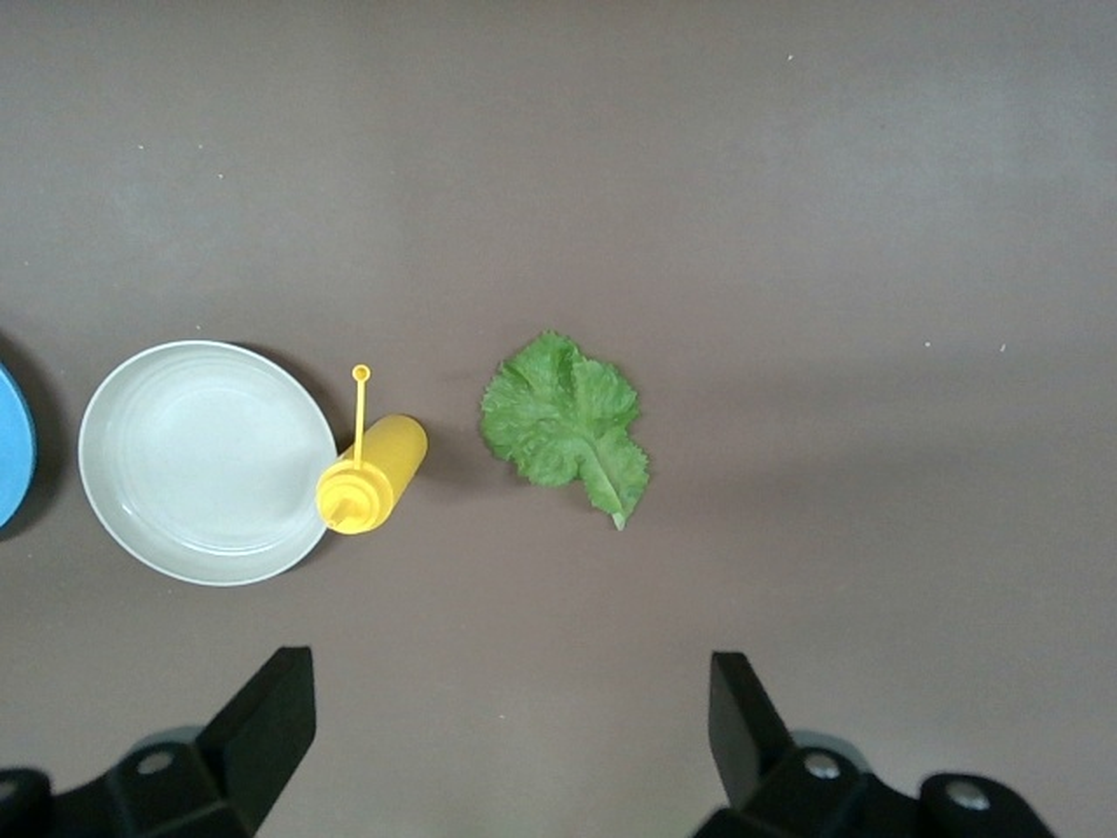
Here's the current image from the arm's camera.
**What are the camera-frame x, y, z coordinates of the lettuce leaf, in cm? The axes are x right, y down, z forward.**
(-0.1, -1.0, 53.7)

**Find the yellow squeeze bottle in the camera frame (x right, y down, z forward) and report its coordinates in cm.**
(-11.9, 3.9, 40.1)

